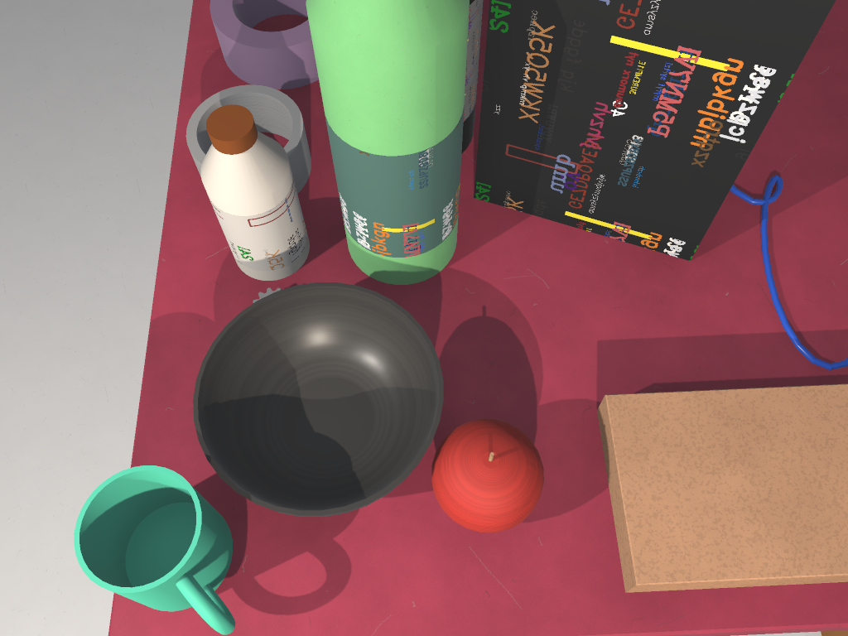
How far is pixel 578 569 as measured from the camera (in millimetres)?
507

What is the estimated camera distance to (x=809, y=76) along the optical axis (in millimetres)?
702

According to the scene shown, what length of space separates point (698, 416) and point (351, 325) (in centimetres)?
24.6

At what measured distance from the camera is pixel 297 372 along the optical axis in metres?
0.57

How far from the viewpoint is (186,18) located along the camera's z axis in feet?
6.31

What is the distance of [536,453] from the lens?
0.49 meters

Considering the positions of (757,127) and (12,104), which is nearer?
(757,127)

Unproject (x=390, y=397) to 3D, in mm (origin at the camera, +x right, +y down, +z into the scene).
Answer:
(-24, 57, 555)

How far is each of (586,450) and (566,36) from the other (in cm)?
27.3

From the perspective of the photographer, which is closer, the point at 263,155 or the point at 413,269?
the point at 263,155

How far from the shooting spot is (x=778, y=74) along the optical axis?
17.32 inches

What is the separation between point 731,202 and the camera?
0.64 m

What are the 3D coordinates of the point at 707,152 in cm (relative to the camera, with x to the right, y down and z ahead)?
(18.5, -10.8, 50.9)

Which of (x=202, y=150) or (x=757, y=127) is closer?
(x=757, y=127)

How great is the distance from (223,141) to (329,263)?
155 mm

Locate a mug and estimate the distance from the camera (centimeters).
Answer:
(153, 540), 51.4 centimeters

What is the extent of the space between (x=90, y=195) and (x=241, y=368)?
4.302 feet

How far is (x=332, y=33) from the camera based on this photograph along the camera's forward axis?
40.2 cm
